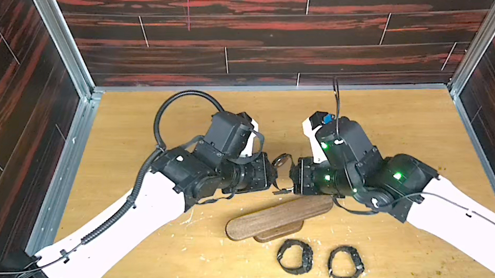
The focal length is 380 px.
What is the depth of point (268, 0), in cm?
99.5
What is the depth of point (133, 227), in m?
0.47
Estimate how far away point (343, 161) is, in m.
0.57
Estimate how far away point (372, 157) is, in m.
0.56
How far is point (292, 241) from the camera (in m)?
0.90
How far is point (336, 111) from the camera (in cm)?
67.0
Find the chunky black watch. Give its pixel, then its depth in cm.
(307, 262), 84.0 cm
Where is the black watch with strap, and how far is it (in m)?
(360, 267), 0.838 m
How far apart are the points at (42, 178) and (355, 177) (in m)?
0.85
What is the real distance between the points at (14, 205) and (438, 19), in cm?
118.4
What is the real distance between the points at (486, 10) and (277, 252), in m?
0.84
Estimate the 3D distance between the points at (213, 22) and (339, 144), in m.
0.62
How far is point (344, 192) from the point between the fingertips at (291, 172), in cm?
17.5
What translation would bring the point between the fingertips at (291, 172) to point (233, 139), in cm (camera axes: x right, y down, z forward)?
-10.7, -7.1, -17.0
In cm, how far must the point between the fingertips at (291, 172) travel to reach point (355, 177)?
22.0
